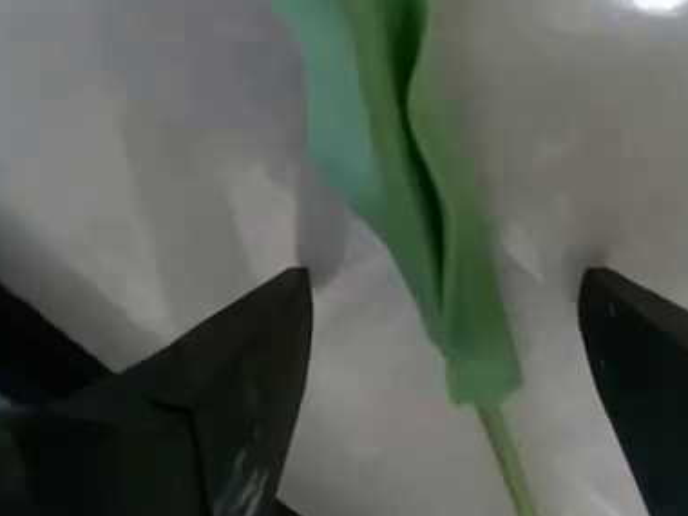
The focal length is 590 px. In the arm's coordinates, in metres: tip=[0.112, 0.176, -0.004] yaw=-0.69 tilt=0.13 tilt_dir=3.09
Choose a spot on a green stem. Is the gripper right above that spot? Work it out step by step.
Green stem: at (493, 422)
Spot straight below the gripper: (451, 295)
Error right in the image ≈ 0.011 m
Error up in the image ≈ -0.036 m
Image right, in the arm's axes = (cos(yaw), sin(yaw)) = (cos(-0.69), sin(-0.69)) = (0.771, -0.637)
Image up, in the arm's axes = (-sin(yaw), cos(yaw)) = (0.637, 0.771)
Move = error right * image right + error up * image up = 0.011 * (0.771, -0.637) + (-0.036) * (0.637, 0.771) = (-0.014, -0.035) m
Target = tip + move = (0.112, 0.176) + (-0.014, -0.035) = (0.098, 0.141) m
Distance to move = sqrt((-0.014)^2 + (-0.035)^2) = 0.038 m
Lined up (within 0.02 m)? 0.038 >= 0.02, so no
